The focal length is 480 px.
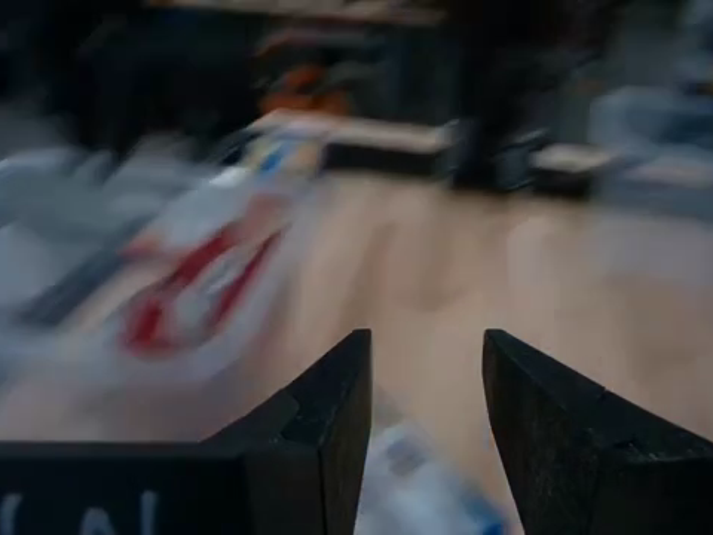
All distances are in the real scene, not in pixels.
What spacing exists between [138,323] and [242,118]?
240.3cm

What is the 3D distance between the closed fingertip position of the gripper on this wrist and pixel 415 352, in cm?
32.7

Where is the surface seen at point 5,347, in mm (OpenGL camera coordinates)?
(-165, -37, -237)

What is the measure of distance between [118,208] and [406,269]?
28.1 centimetres

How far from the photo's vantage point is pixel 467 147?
2.147ft

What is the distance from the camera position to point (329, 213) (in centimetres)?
61.8

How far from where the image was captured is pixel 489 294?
1.612 ft

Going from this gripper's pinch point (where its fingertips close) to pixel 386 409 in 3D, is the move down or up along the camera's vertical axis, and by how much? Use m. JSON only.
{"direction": "down", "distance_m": 0.084}

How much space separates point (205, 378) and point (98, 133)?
0.174 metres

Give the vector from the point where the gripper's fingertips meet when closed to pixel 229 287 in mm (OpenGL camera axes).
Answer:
(-94, 8, -186)

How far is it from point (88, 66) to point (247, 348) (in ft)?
0.619

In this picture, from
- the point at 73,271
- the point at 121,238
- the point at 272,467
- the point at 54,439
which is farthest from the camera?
the point at 121,238

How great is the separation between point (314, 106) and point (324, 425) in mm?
2422

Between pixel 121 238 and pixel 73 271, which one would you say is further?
pixel 121 238

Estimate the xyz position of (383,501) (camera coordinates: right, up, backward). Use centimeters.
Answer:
(1.7, -14.5, -29.6)

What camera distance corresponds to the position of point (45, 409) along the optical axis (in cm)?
38.1

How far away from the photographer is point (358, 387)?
0.082 metres

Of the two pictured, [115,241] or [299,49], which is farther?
[299,49]

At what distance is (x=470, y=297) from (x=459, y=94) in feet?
0.898

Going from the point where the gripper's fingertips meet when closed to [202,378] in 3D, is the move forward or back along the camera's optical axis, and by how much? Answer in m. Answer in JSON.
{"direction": "forward", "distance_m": 0.115}

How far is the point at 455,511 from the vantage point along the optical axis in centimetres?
29.5

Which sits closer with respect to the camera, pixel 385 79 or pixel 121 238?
pixel 121 238

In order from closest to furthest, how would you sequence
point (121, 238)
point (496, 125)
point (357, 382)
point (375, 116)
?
point (357, 382) → point (121, 238) → point (496, 125) → point (375, 116)

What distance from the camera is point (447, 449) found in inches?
13.81

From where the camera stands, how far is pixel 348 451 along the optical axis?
0.250 feet

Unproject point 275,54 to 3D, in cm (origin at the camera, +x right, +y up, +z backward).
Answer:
(-37.7, 100.3, -229.6)

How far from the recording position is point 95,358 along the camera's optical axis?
0.228 m
